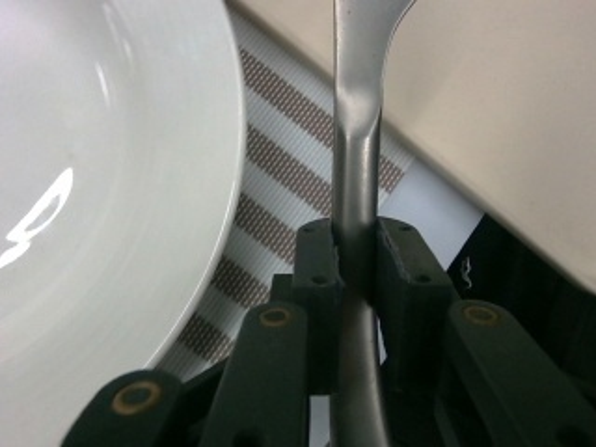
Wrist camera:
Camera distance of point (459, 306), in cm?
7.0 centimeters
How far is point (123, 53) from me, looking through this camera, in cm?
13.6 centimeters
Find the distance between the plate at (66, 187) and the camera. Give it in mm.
144 millimeters
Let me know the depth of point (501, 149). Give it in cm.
16.5 centimeters
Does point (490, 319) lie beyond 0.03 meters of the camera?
yes
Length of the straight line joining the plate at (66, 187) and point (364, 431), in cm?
12.4 centimeters
